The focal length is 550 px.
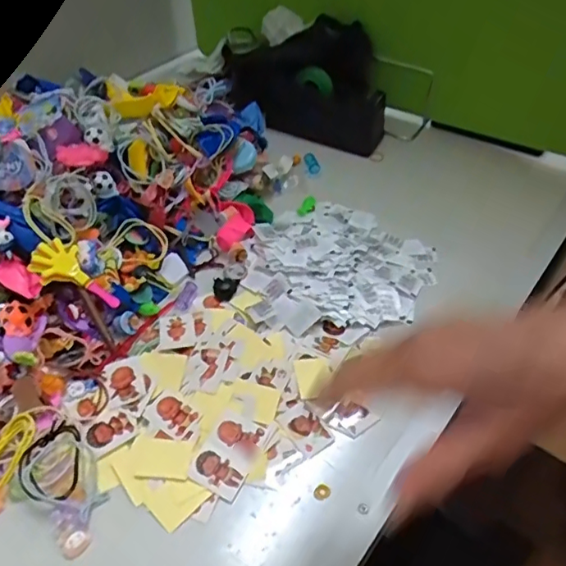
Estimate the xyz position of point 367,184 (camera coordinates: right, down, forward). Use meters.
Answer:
(0.143, -0.165, 0.932)

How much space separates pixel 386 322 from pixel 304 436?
0.469 ft

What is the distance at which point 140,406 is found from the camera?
44.5 centimetres

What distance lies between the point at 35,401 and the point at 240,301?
0.20m

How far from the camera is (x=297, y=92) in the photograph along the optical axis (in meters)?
0.70

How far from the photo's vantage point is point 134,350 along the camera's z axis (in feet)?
1.60

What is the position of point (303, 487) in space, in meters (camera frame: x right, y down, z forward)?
(0.016, 0.153, 0.413)

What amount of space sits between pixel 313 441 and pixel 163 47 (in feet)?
2.31

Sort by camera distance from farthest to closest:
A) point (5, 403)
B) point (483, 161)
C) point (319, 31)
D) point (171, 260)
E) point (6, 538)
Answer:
point (483, 161) > point (319, 31) > point (171, 260) > point (5, 403) > point (6, 538)

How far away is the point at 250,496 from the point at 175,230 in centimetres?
27.3

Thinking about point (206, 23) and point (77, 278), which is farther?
point (206, 23)

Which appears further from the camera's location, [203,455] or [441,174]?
[441,174]

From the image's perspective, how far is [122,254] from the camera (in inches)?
20.75

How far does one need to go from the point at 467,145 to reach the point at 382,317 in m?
0.36

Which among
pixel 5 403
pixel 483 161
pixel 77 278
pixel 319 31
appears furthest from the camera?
pixel 483 161

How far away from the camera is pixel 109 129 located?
540mm

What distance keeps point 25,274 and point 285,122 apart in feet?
1.34

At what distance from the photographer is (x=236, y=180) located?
620mm

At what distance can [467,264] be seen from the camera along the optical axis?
1.04 m

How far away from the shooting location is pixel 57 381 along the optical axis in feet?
1.49

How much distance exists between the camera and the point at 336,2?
79.6 cm

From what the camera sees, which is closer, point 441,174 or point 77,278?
point 77,278

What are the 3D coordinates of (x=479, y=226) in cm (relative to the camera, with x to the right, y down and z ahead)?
(33.5, -9.6, 94.5)
